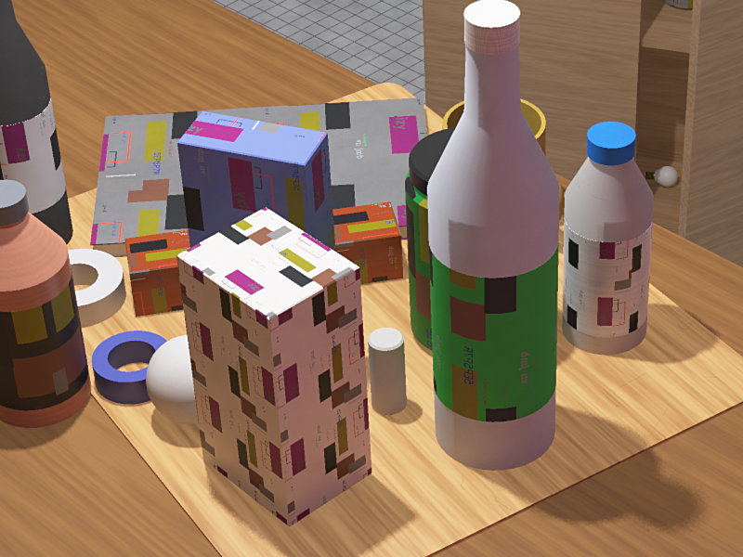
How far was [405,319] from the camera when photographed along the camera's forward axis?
1.33 metres

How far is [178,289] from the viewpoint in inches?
52.50

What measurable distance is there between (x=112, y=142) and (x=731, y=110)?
38.07 inches

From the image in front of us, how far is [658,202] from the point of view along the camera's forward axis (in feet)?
8.74

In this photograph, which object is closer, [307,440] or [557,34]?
[307,440]

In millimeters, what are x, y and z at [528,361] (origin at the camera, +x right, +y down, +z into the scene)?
(93, 49, 1157)

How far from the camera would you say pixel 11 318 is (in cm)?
120.0

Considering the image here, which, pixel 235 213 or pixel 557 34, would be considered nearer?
pixel 235 213

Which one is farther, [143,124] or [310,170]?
[143,124]

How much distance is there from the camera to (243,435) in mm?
1164

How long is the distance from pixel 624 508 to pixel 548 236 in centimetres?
18.2

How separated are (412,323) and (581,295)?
11.6 centimetres

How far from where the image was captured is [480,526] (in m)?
1.17

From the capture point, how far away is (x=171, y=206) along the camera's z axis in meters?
1.42

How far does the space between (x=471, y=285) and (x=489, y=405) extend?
0.09 meters

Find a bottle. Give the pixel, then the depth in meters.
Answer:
[606,246], 1.233 meters

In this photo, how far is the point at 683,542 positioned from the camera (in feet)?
3.78

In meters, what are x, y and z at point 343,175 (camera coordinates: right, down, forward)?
(-0.021, -0.076, 1.444)
